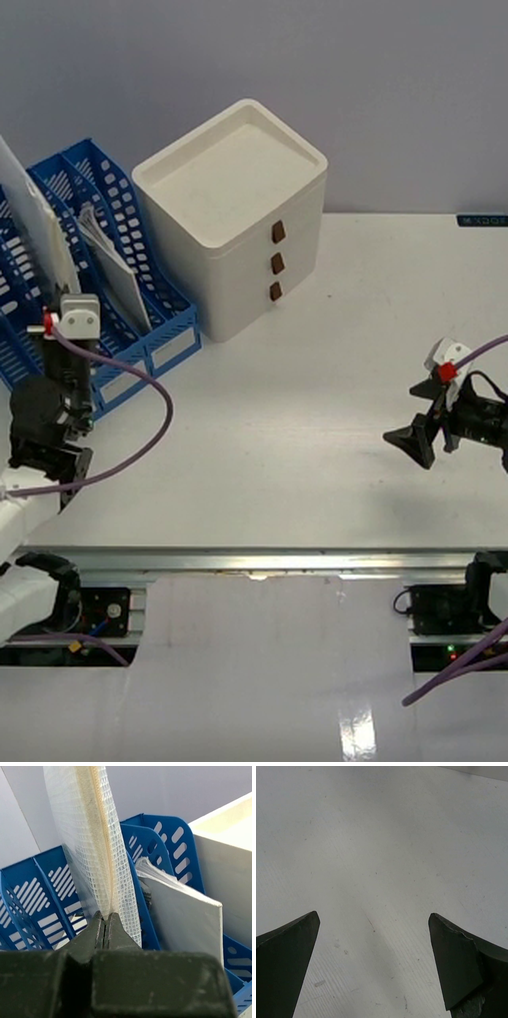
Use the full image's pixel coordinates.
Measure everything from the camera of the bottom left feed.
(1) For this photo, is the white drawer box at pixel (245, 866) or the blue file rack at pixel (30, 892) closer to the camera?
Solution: the white drawer box
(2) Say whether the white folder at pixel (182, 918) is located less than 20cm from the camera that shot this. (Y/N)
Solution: N
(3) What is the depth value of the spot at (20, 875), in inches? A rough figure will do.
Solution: 12in
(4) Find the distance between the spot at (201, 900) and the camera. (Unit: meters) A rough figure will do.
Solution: 0.20m
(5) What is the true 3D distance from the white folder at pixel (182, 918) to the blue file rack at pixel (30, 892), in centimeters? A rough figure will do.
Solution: 24cm
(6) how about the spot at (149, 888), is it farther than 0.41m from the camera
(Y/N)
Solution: N
